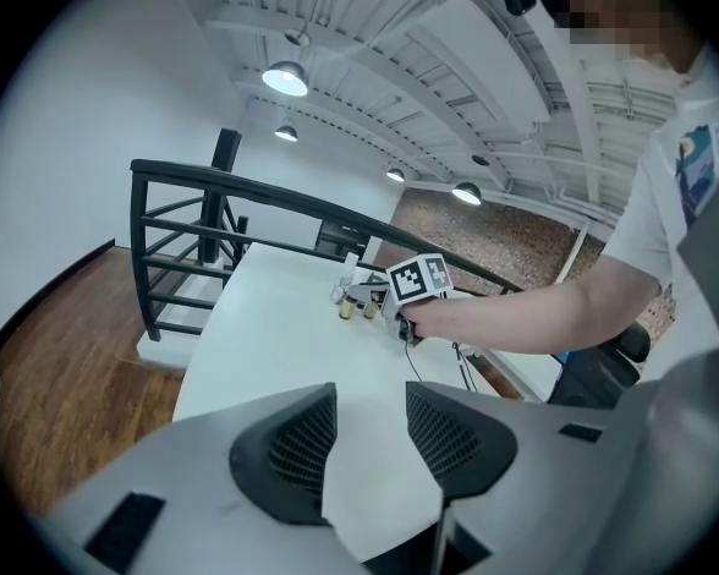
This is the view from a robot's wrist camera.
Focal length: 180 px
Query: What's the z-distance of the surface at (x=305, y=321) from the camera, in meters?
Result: Close to 0.381 m.
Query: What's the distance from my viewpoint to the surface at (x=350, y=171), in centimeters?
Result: Somewhere near 514.0 cm.
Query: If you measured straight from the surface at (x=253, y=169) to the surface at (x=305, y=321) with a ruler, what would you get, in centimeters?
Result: 578.1 cm
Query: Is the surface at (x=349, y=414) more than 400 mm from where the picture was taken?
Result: No
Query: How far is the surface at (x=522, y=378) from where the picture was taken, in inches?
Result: Roughly 18.9 in from the viewpoint.
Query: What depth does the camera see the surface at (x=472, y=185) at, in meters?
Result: The camera is 2.450 m from the surface at (x=472, y=185).
